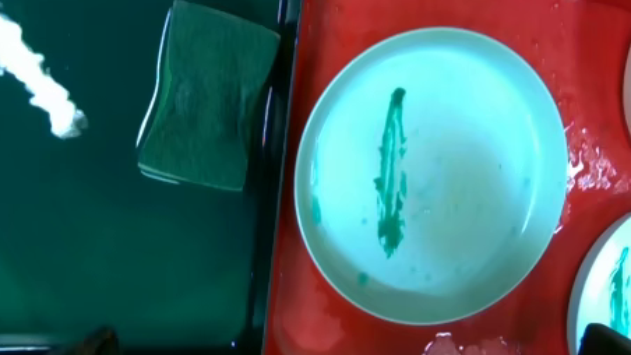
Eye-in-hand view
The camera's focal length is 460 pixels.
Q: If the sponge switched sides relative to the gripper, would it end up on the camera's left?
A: no
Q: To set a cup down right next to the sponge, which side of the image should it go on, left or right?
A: left
